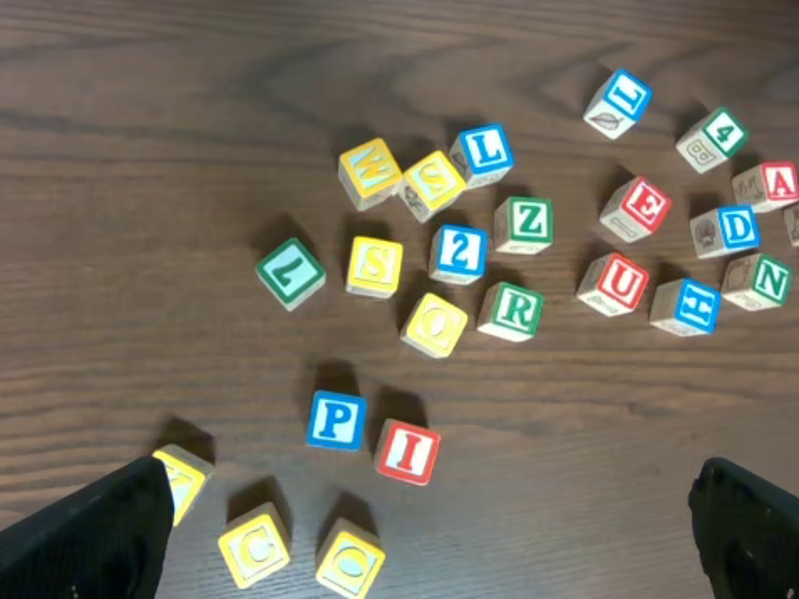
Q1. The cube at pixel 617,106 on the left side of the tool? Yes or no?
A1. No.

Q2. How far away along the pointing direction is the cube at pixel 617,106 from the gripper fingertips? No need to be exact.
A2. 13 inches.

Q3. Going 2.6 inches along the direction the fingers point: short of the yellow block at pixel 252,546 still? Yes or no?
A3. Yes.

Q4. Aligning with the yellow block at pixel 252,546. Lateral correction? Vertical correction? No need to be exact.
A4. Left: 4 inches, down: 7 inches.

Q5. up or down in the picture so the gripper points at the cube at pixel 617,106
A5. Up.

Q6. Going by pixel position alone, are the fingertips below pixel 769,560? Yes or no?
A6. No.

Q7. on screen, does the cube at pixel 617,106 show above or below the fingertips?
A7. Above.

